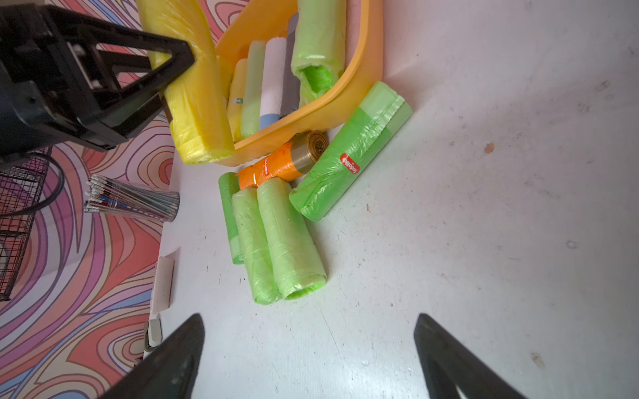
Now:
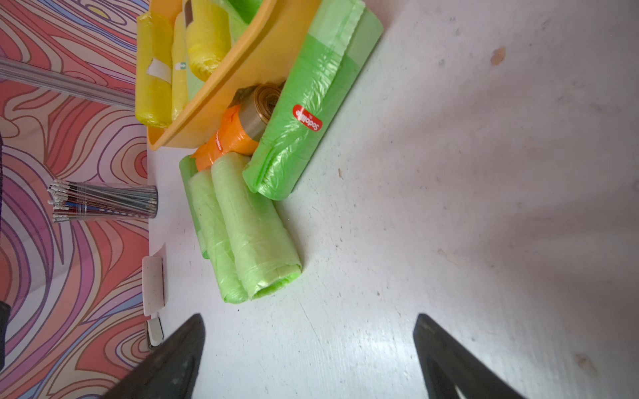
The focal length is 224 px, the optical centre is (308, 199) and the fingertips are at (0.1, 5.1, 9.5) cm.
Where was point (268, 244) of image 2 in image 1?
[304, 255]
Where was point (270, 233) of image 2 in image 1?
[305, 246]
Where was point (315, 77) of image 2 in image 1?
[361, 137]
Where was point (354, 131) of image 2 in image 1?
[382, 178]
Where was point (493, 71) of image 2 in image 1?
[486, 157]
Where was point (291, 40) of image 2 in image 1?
[344, 107]
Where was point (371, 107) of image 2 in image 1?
[397, 163]
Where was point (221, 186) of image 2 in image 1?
[267, 203]
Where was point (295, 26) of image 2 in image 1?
[349, 100]
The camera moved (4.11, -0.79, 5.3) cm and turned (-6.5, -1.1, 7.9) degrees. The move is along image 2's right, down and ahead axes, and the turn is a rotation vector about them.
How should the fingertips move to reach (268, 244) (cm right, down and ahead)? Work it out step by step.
Match in image 1: (304, 255)
Lens distortion: small
With the camera's turn undone = (304, 255) rotated by (6.5, 1.1, -7.9) degrees = (314, 228)
Shift in x = 314 - 268 = 46 px
Pixels from centre = 314 - 308 = 6 px
Depth = (focal length * move right - pixels from centre * move ahead) / shift = (224 * 4.11 - 6 * 5.3) / 46 = (920.64 - 31.8) / 46 = 888.84 / 46 = 19.3 cm
Right of the camera ≈ -3.4 cm
Down from the camera ≈ 3.6 cm
Offset = (right, down, depth) - fingertips = (-3.4, 3.6, 19.3) - (0.1, 5.1, 9.5) = (-3.5, -1.5, 9.8) cm
Is that point where the fingertips would close? no
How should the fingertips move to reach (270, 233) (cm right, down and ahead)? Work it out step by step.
Match in image 1: (305, 246)
Lens distortion: small
With the camera's turn undone = (305, 246) rotated by (6.5, 1.1, -7.9) degrees = (314, 220)
Shift in x = 314 - 270 = 44 px
Pixels from centre = 314 - 308 = 6 px
Depth = (focal length * move right - pixels from centre * move ahead) / shift = (224 * 4.11 - 6 * 5.3) / 44 = (920.64 - 31.8) / 44 = 888.84 / 44 = 20.2 cm
Right of the camera ≈ -3.4 cm
Down from the camera ≈ 2.9 cm
Offset = (right, down, depth) - fingertips = (-3.4, 2.9, 20.2) - (0.1, 5.1, 9.5) = (-3.5, -2.2, 10.7) cm
Is that point where the fingertips would close? no
